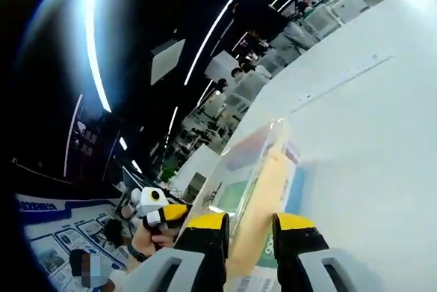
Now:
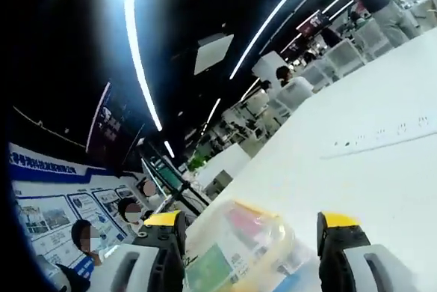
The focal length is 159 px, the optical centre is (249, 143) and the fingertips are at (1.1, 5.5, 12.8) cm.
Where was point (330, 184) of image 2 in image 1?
[303, 123]
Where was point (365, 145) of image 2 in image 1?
[323, 91]
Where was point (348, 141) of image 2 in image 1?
[309, 94]
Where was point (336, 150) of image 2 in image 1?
[301, 103]
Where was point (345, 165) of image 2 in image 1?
[311, 108]
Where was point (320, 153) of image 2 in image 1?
[289, 110]
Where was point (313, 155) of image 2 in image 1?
[284, 113]
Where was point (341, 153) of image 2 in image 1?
[305, 103]
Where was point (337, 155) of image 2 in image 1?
[302, 105]
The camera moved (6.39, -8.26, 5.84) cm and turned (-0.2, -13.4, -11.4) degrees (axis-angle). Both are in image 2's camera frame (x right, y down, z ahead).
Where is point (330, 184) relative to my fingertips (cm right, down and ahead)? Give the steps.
In image 1: (303, 123)
Lens distortion: too large to triangulate
Estimated depth ≈ 22.9 cm
Right of the camera ≈ 13.2 cm
Down from the camera ≈ 6.7 cm
Offset = (right, down, depth) − fingertips = (13.2, 6.7, 22.9) − (1.1, 5.5, 12.8) = (12.1, 1.2, 10.1) cm
Is that point where the fingertips would close? no
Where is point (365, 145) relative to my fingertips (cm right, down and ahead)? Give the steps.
In image 1: (323, 91)
Lens distortion: too large to triangulate
Estimated depth ≈ 22.3 cm
Right of the camera ≈ 20.3 cm
Down from the camera ≈ 0.3 cm
Offset = (right, down, depth) − fingertips = (20.3, 0.3, 22.3) − (1.1, 5.5, 12.8) = (19.2, -5.2, 9.5) cm
Is that point where the fingertips would close? no
